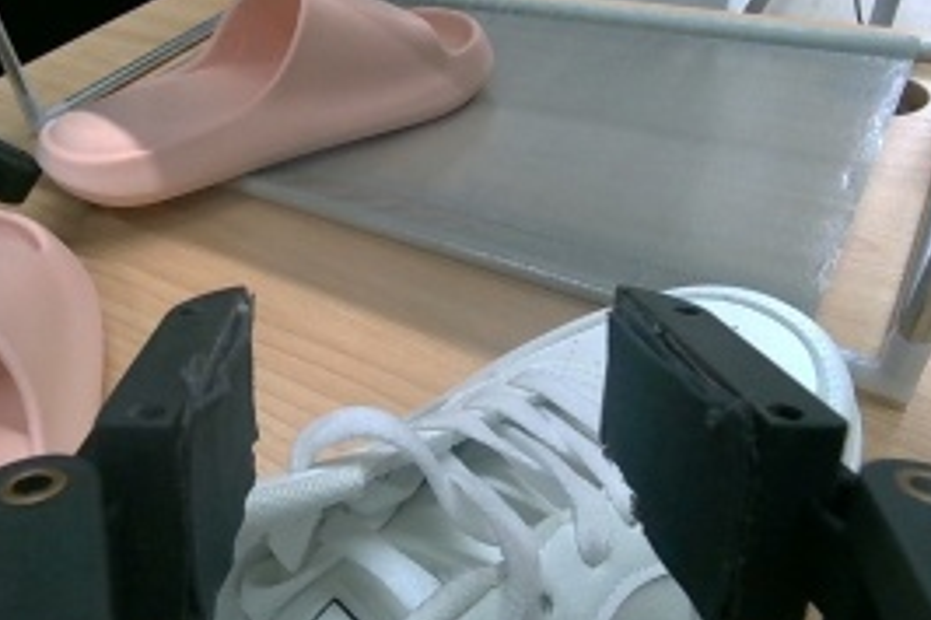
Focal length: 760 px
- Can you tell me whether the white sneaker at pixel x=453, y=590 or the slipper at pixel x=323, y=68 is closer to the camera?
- the white sneaker
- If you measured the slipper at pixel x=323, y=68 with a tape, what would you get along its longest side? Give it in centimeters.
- 24.3 cm
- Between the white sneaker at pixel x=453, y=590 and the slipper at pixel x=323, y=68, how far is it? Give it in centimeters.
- 31.6 cm
